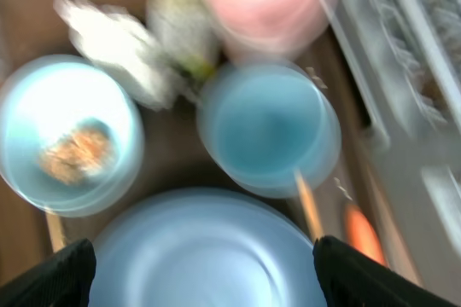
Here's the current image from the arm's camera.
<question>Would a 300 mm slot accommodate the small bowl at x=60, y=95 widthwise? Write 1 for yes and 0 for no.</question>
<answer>1</answer>
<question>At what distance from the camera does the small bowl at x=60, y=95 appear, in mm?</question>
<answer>234</answer>
